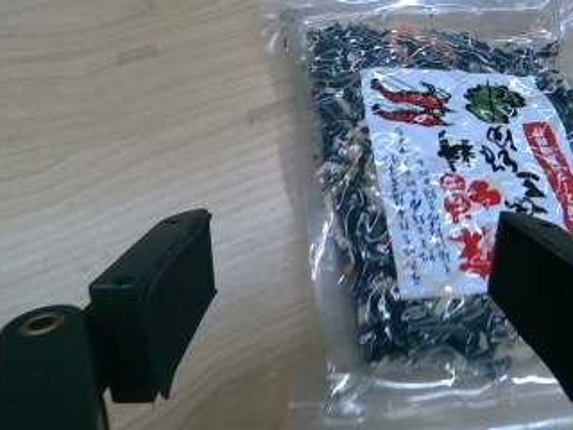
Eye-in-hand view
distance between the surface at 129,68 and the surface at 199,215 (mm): 154
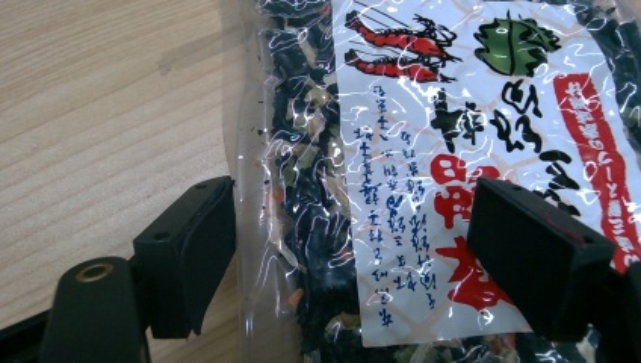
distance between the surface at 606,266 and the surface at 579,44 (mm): 103
